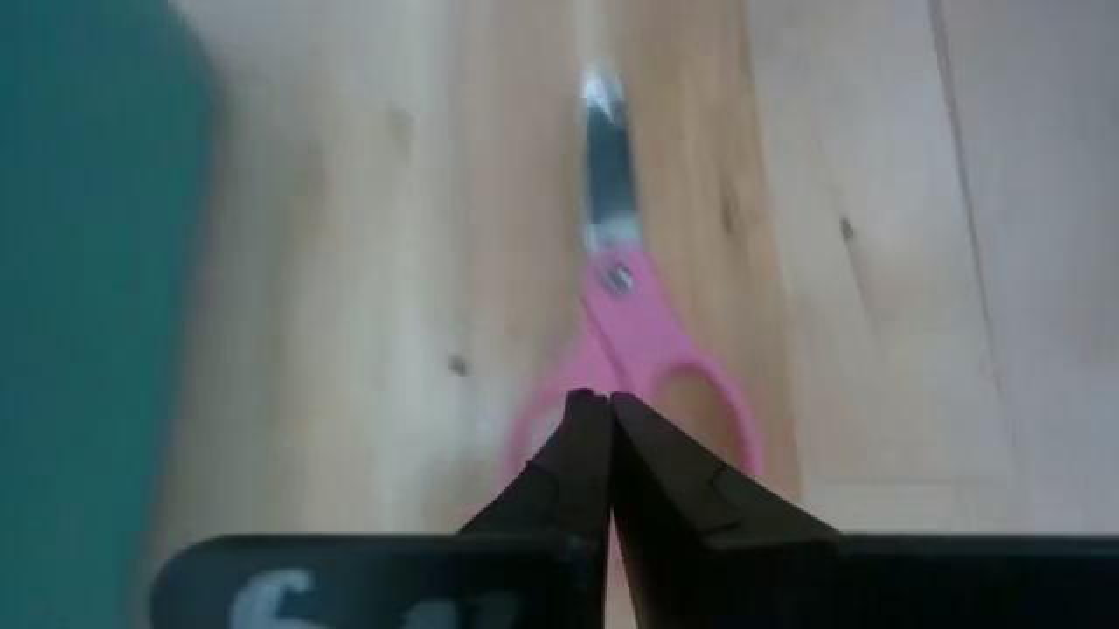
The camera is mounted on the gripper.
I need the width of the silver blade near <612, 226>. Round it. Don't use digits.
Answer: one centimetre
How far is the scissors near <632, 346> from the silver blade near <612, 226>? Round it. Don't use digits.
Answer: three centimetres
